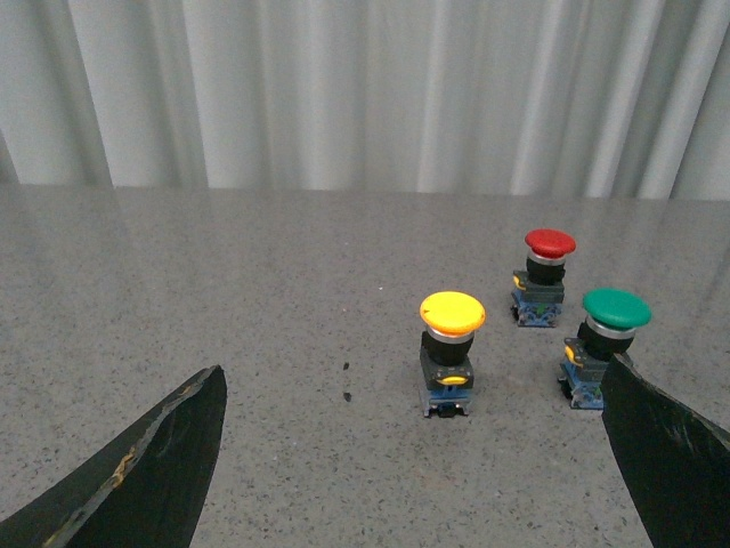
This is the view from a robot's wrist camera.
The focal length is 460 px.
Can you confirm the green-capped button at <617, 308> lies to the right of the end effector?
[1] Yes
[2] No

[1]

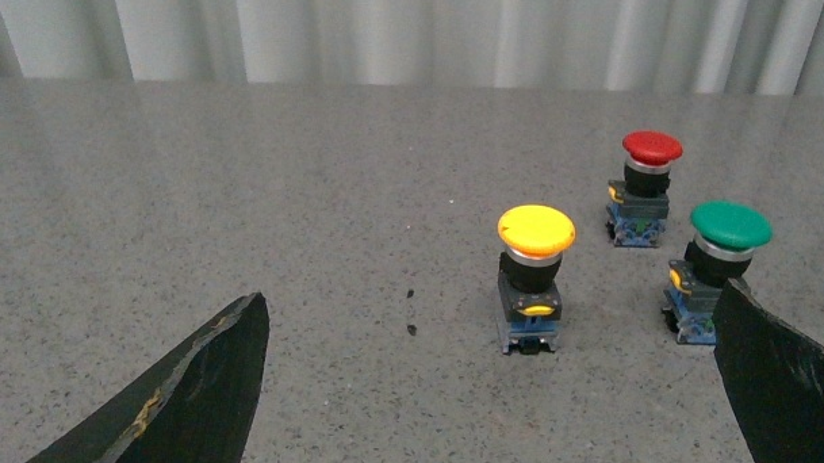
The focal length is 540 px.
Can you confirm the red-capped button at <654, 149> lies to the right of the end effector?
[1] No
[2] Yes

[2]

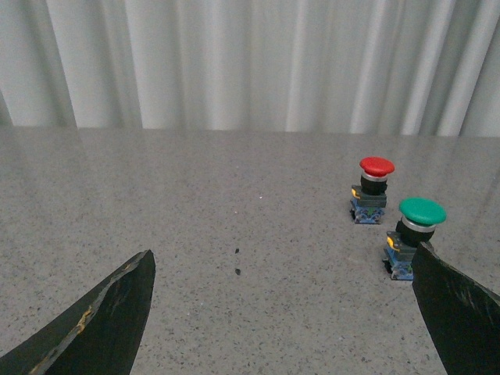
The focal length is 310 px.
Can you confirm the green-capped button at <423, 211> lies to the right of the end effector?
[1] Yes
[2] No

[1]

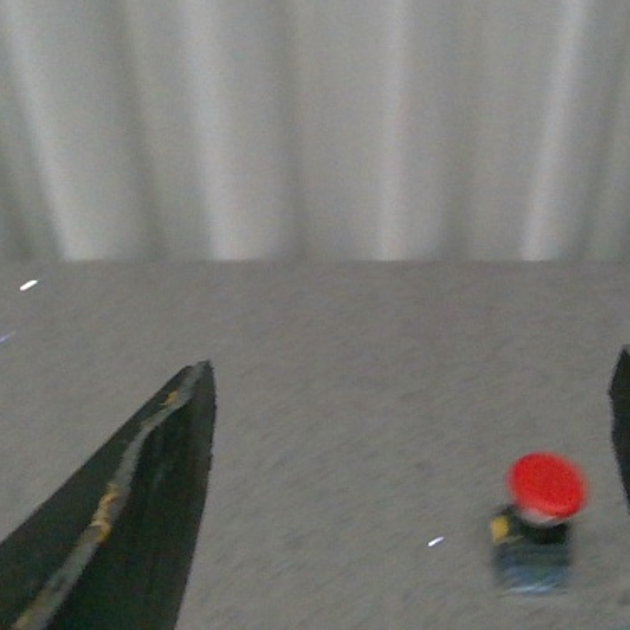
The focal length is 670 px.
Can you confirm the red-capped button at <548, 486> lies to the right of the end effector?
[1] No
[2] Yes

[2]

